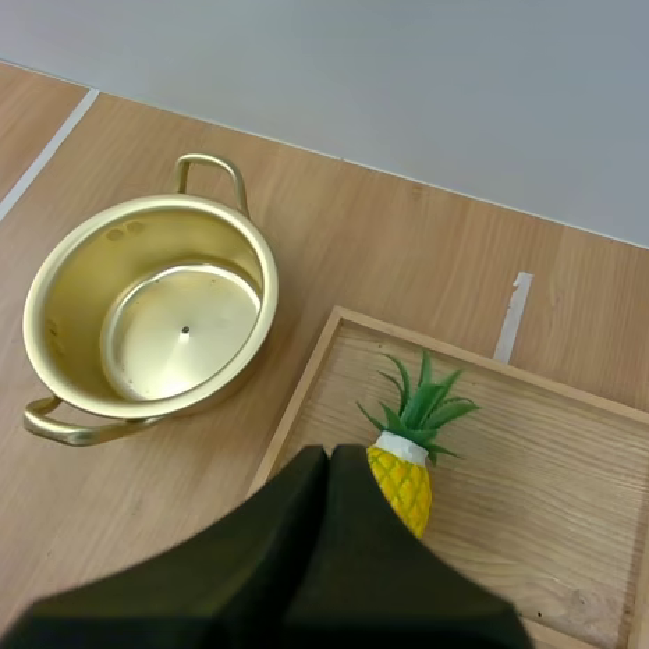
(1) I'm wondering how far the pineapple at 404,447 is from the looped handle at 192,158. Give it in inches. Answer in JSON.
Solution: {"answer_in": 9.7}
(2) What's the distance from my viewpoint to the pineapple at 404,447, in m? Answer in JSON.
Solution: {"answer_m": 0.325}
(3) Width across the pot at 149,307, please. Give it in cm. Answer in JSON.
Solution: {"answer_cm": 16.5}
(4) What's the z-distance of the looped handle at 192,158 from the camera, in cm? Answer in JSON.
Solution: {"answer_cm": 37.7}
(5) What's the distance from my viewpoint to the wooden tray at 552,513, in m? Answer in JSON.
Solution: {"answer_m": 0.358}
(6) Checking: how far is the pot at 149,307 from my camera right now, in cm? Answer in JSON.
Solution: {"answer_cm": 42.4}
